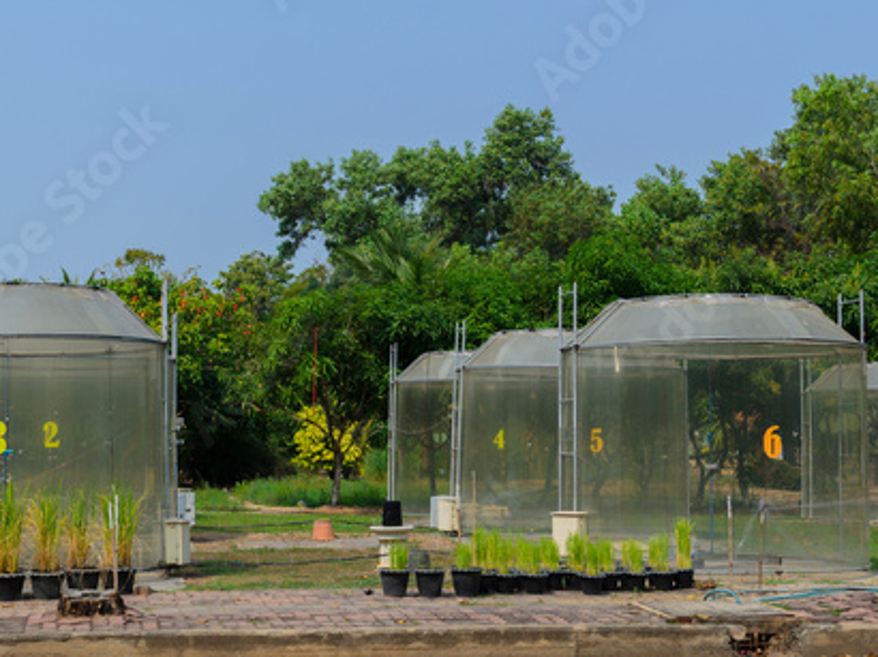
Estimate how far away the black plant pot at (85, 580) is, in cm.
1157.0
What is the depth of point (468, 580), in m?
11.555
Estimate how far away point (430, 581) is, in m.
11.387
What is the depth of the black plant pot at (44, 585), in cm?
1133.6
